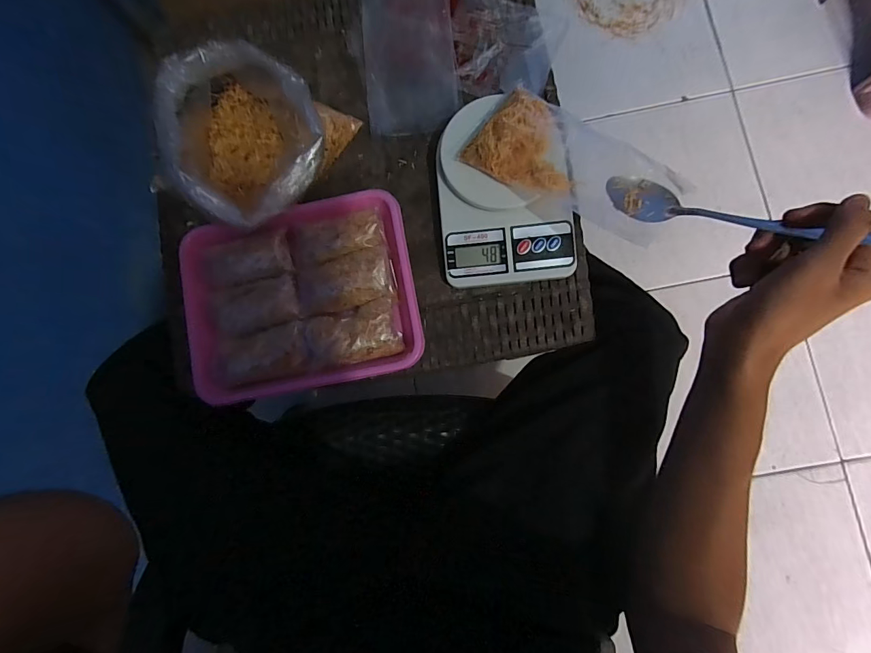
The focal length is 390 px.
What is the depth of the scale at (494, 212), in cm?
38.7
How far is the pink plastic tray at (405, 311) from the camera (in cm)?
39.6
